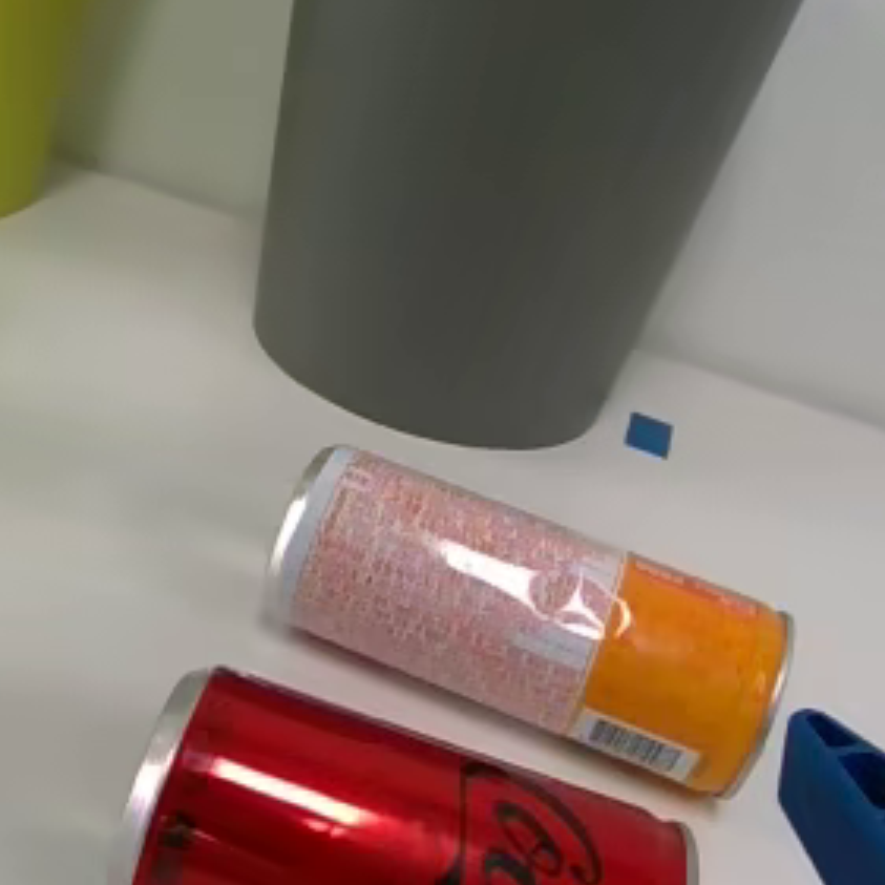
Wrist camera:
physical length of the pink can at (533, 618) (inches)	5.2
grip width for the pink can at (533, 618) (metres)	0.053
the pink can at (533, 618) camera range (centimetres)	31.4
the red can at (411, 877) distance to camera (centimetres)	22.3
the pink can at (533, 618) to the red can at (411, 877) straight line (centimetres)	10.3
